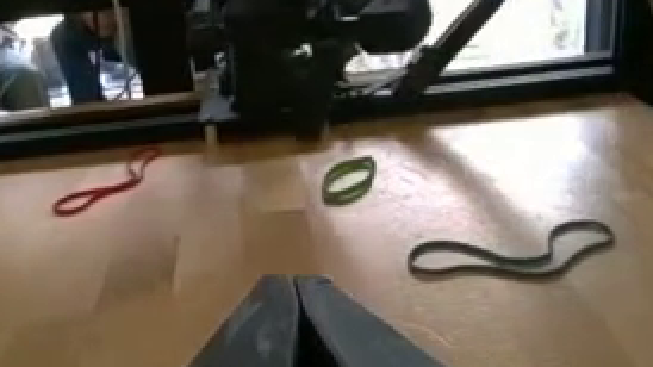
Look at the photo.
viewer distance to the spot at (625,296) (inches) = 17.6
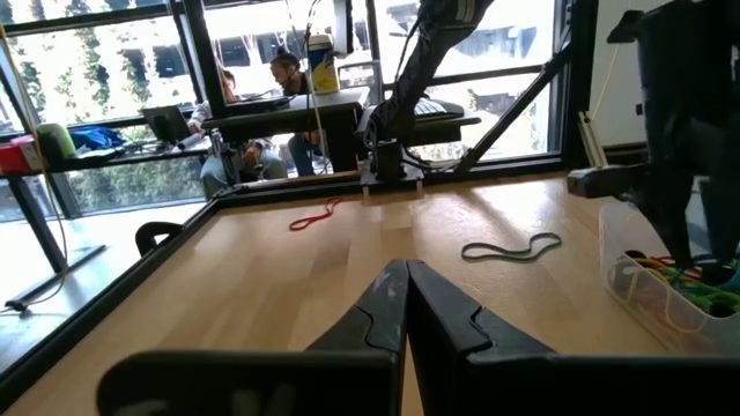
viewer distance to the spot at (79,275) (inches) = 107.2
